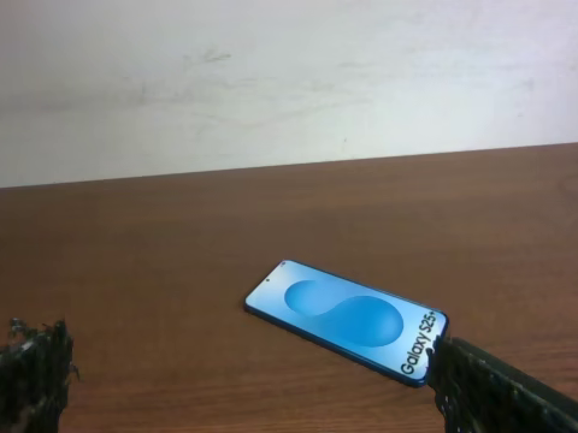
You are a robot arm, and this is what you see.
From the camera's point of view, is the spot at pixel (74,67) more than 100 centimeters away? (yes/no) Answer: No.
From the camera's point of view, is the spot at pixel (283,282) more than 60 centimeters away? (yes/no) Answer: No.
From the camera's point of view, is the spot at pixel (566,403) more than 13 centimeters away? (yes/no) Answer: No.
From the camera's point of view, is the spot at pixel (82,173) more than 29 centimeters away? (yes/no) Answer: Yes.
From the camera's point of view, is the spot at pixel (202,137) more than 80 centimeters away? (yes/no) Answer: No.
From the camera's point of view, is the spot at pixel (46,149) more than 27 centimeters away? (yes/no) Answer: Yes.
